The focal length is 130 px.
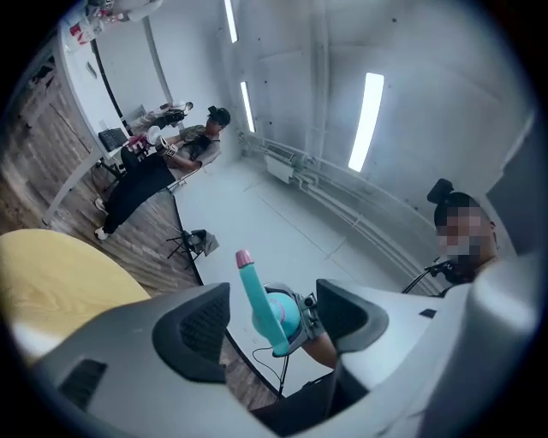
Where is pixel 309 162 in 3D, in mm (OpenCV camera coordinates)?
(809, -1347, 2946)

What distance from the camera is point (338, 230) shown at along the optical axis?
3364 millimetres

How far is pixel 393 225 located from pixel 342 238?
5.315ft

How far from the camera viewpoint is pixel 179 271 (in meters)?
2.35

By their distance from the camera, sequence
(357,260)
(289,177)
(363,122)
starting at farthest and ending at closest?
(289,177) → (357,260) → (363,122)

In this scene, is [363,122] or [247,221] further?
[247,221]

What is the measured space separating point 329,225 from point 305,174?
1616mm

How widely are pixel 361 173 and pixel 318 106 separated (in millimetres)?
2063

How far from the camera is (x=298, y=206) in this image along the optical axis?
4000 millimetres

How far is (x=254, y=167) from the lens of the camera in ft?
18.37

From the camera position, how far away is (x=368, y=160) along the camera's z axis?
264.7 centimetres

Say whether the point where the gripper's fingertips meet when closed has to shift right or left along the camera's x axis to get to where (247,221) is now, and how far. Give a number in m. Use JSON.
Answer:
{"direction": "left", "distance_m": 0.868}

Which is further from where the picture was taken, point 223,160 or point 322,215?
point 223,160

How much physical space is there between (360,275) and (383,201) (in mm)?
2058

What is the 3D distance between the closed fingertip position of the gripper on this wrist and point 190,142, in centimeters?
194.2

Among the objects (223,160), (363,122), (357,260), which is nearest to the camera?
(363,122)

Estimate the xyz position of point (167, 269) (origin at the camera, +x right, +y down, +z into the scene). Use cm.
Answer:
(-213.4, 102.0, 198.7)

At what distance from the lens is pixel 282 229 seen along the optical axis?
3.56 meters

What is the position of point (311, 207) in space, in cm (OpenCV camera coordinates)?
(108.8, -33.2, 392.2)

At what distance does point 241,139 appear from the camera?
18.000 feet

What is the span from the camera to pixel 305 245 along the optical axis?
3.24 metres

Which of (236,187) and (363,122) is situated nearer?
(363,122)

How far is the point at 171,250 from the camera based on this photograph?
2597 millimetres

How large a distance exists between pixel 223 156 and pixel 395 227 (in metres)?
7.33

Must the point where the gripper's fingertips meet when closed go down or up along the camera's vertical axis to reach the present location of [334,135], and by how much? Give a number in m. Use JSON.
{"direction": "up", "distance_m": 2.210}

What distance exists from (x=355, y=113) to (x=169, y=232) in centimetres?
556.8

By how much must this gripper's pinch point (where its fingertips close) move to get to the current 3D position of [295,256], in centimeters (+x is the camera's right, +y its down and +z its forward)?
(47.6, 89.2, 298.3)
